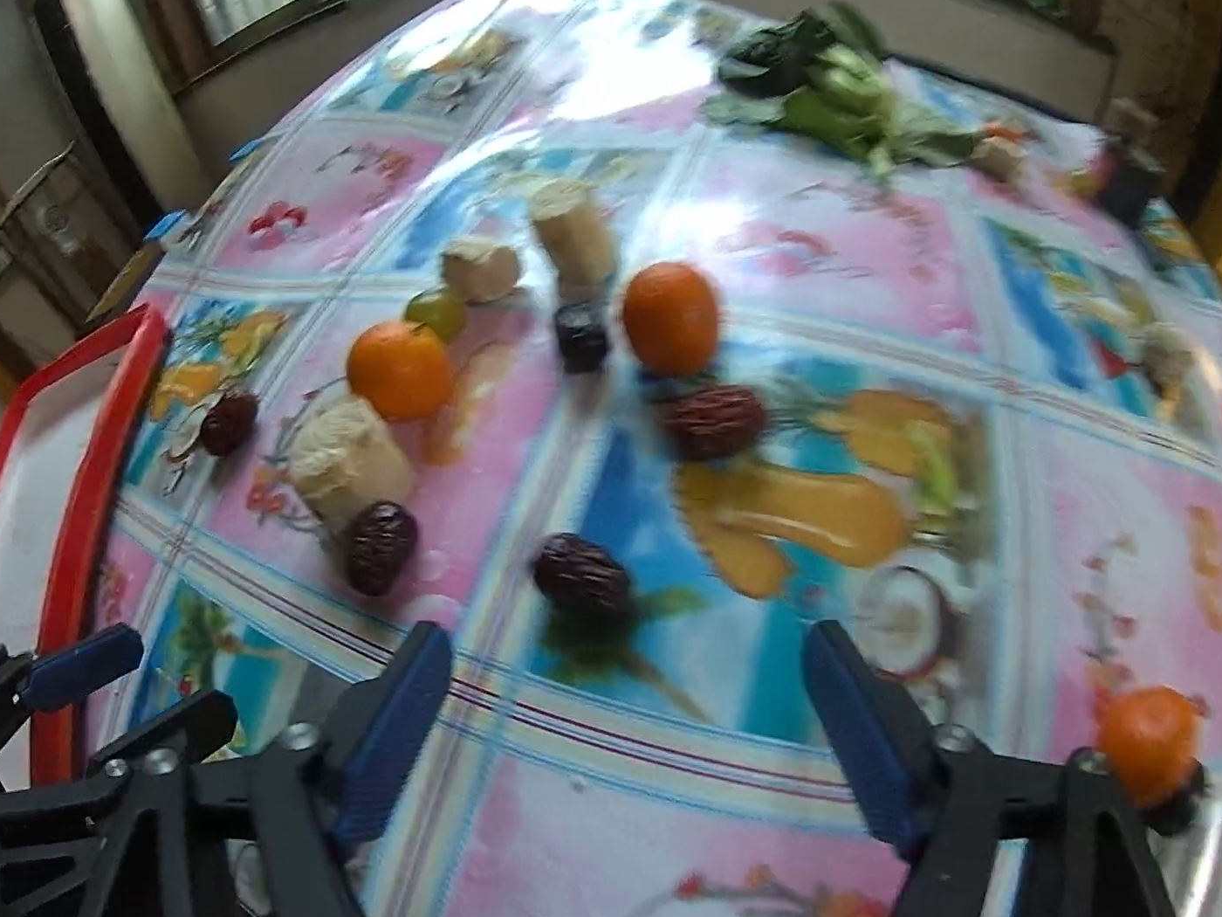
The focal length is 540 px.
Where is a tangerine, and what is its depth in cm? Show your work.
Pixel: (672, 306)
Endpoints: (621, 319), (719, 319)
Span in pixels = 719 - 621 = 98 px
Real span ≈ 2.9 cm
Distance = focal length × real span / span in pixels = 540 × 2.9 / 98 = 16.0 cm
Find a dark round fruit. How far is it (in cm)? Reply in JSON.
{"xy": [381, 538], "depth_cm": 13.8}
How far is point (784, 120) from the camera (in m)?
0.257
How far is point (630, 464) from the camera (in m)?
0.160
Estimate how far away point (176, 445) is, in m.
0.190
